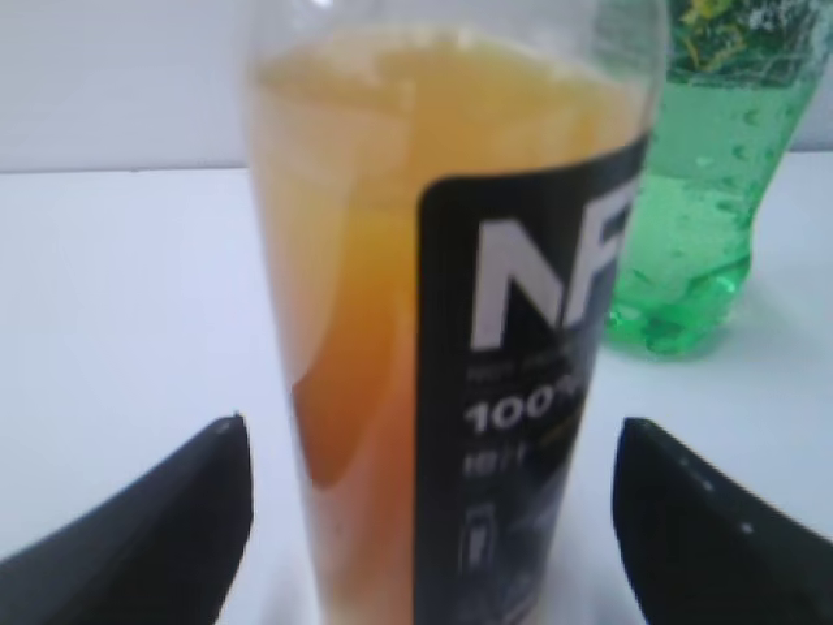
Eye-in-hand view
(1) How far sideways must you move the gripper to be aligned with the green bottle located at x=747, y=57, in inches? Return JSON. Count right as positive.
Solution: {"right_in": 3}
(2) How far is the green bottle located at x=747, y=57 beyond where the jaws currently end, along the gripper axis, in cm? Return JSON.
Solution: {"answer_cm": 7}
